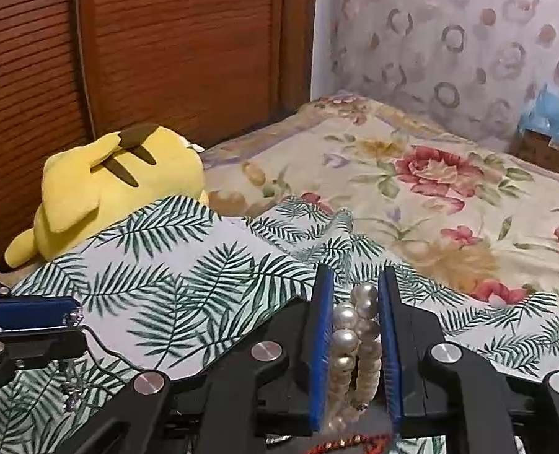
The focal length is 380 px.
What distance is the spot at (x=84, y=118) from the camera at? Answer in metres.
around 0.881m
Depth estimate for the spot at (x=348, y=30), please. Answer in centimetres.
around 202.9cm
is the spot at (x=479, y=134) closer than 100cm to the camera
nope
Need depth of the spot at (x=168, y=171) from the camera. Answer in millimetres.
around 752mm
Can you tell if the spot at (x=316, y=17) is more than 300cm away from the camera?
nope
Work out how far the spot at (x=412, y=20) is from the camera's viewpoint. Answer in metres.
around 1.749m
